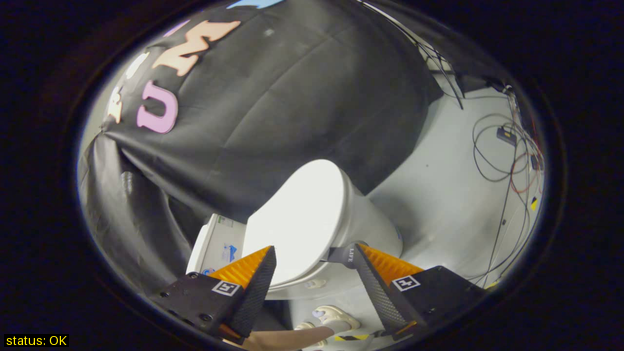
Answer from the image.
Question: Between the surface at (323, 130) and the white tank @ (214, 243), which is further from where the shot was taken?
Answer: The surface at (323, 130)

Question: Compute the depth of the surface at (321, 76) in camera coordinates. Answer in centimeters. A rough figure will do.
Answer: Approximately 38cm

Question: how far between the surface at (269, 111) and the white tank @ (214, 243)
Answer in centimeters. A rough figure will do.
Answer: Approximately 49cm

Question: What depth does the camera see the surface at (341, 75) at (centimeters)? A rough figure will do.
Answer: Approximately 38cm

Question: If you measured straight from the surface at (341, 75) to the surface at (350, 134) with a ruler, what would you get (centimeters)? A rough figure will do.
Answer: Approximately 23cm

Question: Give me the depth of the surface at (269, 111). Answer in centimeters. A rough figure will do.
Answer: Approximately 44cm

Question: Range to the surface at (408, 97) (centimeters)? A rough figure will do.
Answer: Approximately 41cm

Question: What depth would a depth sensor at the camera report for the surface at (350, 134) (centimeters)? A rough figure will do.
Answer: Approximately 48cm

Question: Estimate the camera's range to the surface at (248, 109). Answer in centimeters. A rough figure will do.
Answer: Approximately 42cm

